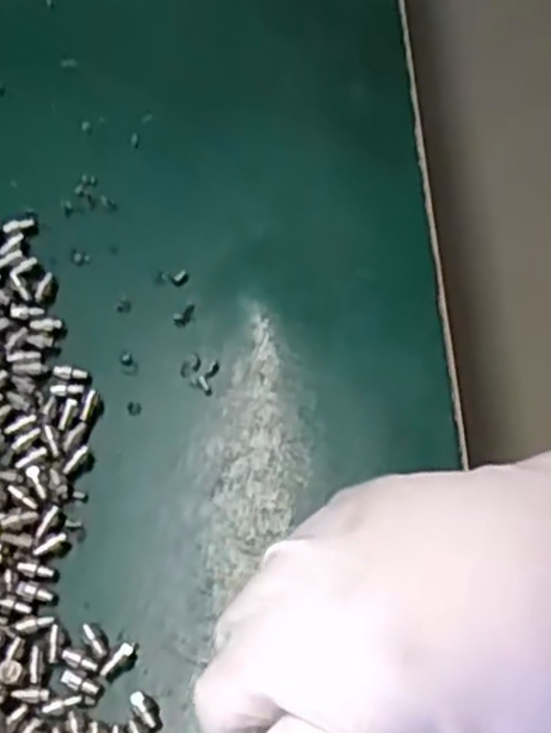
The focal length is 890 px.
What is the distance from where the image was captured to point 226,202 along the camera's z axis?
12.34 inches

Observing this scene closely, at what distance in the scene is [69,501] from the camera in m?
0.26

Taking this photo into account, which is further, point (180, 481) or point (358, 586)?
point (180, 481)

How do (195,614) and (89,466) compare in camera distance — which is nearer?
(195,614)

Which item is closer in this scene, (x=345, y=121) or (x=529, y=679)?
(x=529, y=679)

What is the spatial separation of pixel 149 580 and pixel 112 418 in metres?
0.05

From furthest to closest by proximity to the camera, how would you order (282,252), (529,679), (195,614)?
(282,252) → (195,614) → (529,679)

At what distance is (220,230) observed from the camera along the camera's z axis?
0.30 m

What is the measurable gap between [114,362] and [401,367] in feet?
0.29

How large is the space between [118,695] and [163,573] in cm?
3.5

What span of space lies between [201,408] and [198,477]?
2.2 cm

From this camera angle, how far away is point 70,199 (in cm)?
31.8

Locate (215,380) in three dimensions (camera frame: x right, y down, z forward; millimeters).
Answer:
(-18, 5, 276)

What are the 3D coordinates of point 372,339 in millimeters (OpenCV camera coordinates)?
(30, -8, 277)

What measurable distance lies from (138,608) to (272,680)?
73 mm

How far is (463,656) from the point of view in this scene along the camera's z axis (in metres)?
0.17

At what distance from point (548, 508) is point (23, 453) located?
0.501 feet

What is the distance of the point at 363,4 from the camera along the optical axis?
0.35 m

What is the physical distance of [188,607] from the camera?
0.24m

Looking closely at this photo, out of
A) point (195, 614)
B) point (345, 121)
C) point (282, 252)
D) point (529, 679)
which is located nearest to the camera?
point (529, 679)

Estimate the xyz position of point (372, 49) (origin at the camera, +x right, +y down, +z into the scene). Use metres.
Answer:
(0.037, -0.115, 0.341)

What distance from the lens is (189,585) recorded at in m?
0.24

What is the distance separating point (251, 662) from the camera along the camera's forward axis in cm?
18.5
